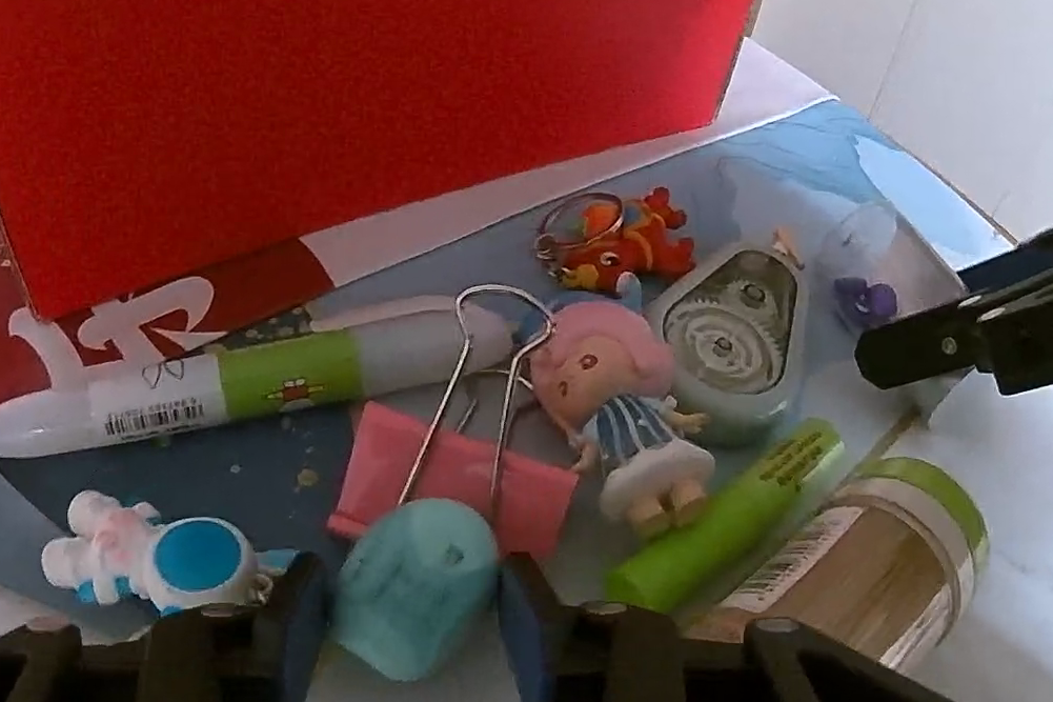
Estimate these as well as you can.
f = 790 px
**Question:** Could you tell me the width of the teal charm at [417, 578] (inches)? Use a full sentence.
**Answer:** To fit around the teal charm at [417, 578], the fingers should spread 1.0 in.

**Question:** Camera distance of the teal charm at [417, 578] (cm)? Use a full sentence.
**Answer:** From the lens, the teal charm at [417, 578] is about 14.2 cm away.

